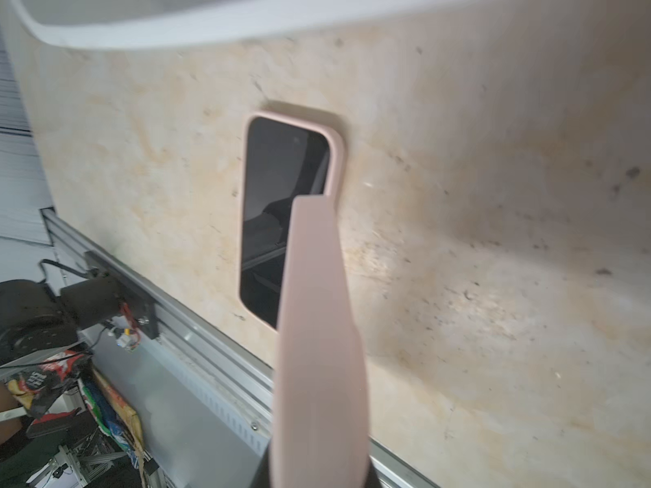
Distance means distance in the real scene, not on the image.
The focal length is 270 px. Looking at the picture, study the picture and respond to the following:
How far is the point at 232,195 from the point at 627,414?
25.6 centimetres

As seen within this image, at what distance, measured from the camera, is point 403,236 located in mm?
153

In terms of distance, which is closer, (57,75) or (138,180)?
(138,180)

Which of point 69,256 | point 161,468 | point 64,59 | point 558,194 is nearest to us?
point 558,194

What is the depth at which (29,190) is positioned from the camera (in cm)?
50.8

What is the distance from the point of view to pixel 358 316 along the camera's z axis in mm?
186

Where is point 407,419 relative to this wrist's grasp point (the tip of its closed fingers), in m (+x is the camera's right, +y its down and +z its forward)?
(0.060, 0.060, 0.097)

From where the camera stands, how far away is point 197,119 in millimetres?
225

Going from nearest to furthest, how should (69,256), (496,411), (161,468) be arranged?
(496,411), (69,256), (161,468)

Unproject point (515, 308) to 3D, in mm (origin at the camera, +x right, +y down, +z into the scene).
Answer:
(90, 29, 133)

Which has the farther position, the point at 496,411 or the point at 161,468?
the point at 161,468

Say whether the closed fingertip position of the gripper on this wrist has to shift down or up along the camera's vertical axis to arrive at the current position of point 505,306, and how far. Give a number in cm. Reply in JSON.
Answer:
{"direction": "up", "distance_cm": 2.7}

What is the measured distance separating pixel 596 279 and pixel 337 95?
14.3 cm

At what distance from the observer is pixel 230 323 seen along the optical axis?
0.927 feet

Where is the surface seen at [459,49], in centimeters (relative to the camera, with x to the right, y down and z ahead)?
(5.7, -7.7, 12.2)

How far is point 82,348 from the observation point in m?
0.65

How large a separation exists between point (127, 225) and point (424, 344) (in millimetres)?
381

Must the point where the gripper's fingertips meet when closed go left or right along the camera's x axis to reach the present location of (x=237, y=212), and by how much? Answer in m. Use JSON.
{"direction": "left", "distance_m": 0.072}

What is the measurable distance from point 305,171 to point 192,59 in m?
0.13

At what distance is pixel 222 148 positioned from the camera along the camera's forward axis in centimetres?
21.6

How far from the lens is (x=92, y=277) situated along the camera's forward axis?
1.400 feet

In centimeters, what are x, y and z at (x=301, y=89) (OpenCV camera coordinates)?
(-1.5, -8.5, 16.7)

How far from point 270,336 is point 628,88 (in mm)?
254

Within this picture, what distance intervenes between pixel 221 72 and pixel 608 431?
0.29m

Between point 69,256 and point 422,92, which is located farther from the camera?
point 69,256

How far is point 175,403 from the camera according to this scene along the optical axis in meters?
0.43

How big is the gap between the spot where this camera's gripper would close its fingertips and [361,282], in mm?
93
